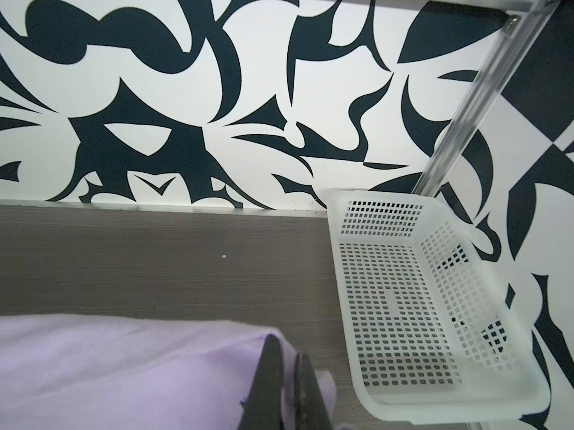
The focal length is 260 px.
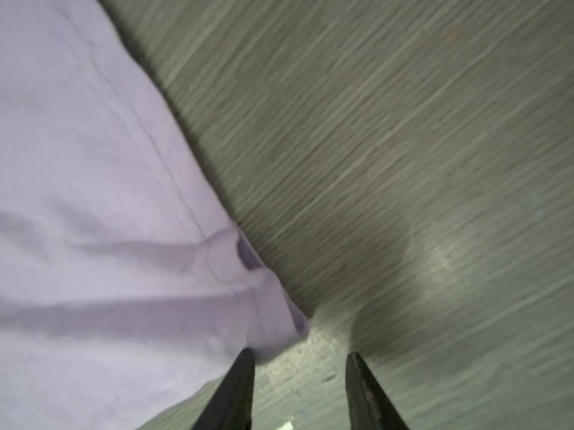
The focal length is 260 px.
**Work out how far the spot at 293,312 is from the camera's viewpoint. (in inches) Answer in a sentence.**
The depth is 3.9 in.

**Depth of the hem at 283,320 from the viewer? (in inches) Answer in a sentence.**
That's 3.9 in.

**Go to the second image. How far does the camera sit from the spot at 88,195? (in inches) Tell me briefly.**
Maybe 4.2 in.

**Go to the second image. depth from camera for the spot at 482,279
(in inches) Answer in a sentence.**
It's 3.2 in away.

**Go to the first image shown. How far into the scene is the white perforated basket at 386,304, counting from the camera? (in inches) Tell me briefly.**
Close to 18.4 in.

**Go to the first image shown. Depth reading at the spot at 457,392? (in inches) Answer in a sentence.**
The depth is 15.2 in.

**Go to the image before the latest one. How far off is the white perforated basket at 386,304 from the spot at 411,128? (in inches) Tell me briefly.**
Approximately 12.7 in.

